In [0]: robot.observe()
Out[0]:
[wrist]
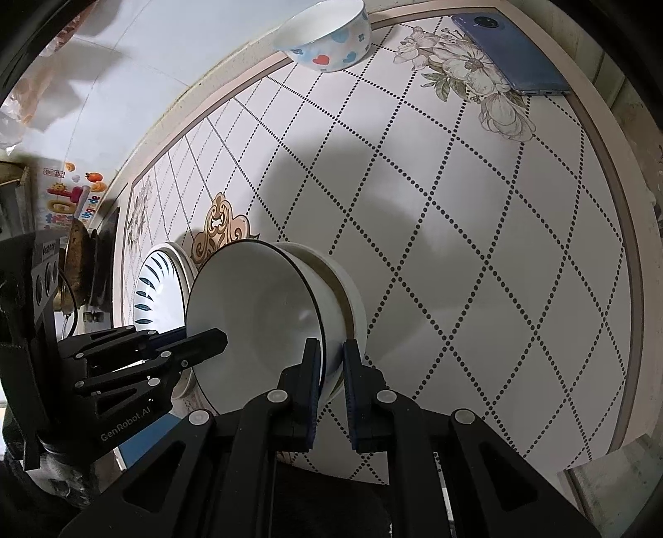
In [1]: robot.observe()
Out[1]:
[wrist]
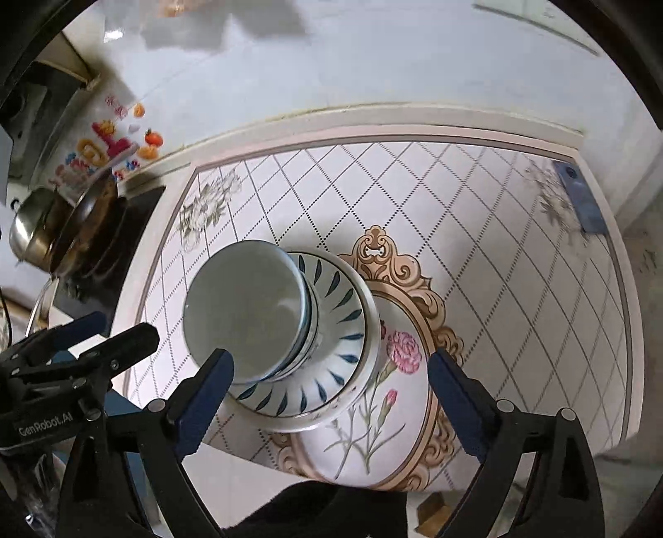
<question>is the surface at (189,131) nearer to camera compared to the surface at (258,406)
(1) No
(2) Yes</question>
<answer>1</answer>
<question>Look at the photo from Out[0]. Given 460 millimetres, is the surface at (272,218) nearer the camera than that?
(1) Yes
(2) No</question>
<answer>1</answer>
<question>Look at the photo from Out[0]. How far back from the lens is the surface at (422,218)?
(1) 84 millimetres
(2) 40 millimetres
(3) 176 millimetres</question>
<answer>3</answer>
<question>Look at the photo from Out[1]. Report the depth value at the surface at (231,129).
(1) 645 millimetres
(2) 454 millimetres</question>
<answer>2</answer>
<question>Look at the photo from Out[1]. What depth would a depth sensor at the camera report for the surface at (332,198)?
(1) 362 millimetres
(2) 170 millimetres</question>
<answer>1</answer>
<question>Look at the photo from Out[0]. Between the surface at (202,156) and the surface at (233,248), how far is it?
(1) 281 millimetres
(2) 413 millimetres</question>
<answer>1</answer>
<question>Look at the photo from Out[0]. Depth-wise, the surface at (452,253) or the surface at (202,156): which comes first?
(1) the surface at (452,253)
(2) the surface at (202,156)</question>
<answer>1</answer>
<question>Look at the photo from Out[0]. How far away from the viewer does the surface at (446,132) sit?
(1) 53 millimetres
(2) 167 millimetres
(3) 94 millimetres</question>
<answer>2</answer>
